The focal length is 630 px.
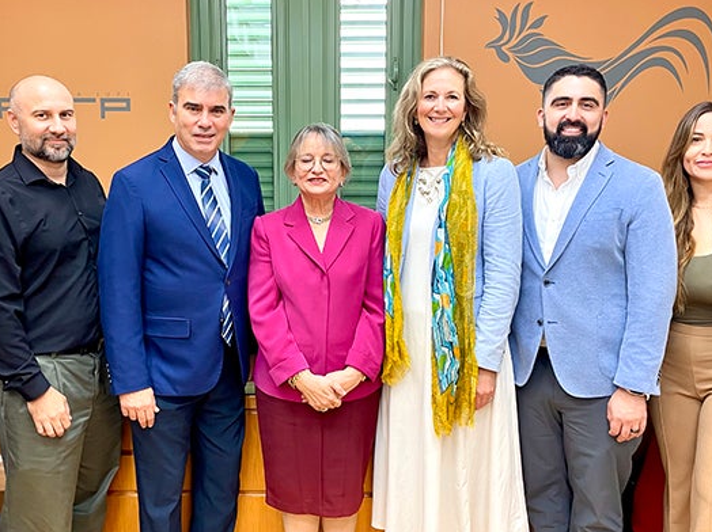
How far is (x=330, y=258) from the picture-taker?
6.31ft

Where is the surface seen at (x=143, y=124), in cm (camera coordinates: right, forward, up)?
(-116, 336, 77)

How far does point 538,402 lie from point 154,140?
2.40 meters

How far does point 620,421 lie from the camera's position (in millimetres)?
1982

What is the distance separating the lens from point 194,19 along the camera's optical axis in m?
3.41

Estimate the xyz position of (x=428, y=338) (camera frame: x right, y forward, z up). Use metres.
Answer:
(0.22, 1.98, -0.22)

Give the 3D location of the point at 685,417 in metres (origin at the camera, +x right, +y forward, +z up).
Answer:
(1.08, 2.17, -0.50)

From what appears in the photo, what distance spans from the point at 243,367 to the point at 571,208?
3.74 ft

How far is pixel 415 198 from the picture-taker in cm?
202

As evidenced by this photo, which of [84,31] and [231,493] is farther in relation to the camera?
[84,31]

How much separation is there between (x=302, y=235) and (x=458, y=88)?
65 centimetres

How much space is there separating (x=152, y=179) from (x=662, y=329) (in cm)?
159

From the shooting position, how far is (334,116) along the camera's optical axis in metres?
3.57

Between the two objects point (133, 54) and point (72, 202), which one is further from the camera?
point (133, 54)

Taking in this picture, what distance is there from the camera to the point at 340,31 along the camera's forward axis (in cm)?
347

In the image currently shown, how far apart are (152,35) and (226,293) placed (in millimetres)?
1974

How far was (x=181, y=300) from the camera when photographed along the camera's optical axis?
6.29ft

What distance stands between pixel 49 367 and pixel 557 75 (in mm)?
1785

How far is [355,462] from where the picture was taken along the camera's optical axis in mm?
2045

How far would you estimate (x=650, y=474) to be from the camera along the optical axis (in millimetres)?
2610

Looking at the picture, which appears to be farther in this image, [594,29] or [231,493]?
[594,29]
